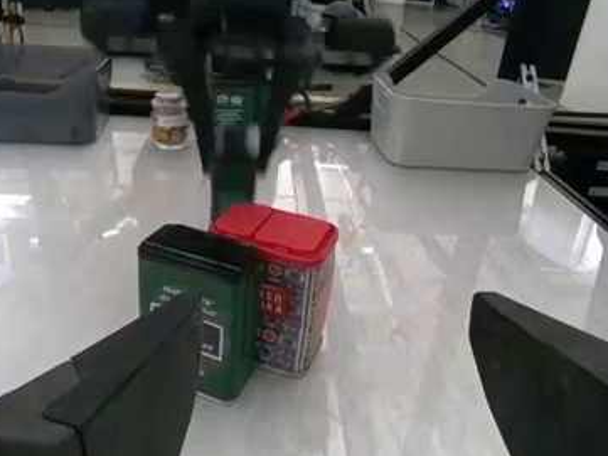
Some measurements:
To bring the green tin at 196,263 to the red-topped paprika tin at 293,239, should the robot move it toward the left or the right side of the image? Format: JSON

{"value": "right"}

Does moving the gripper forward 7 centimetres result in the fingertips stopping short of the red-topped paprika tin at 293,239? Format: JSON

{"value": true}

